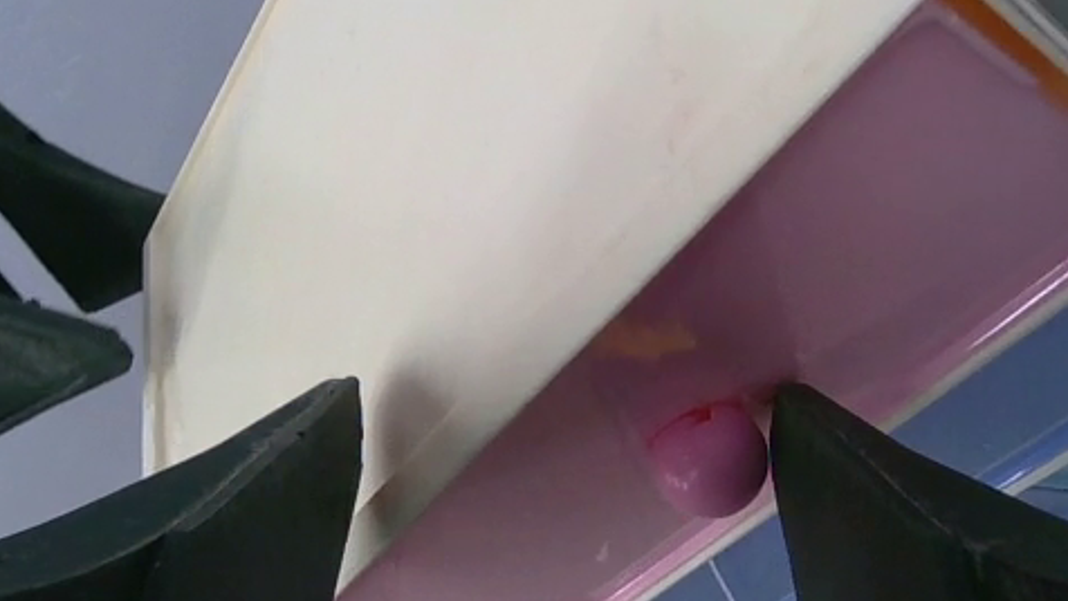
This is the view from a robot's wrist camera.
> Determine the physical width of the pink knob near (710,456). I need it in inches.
I'd say 0.7 inches.
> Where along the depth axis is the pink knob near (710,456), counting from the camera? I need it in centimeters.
Maybe 13.3 centimeters.
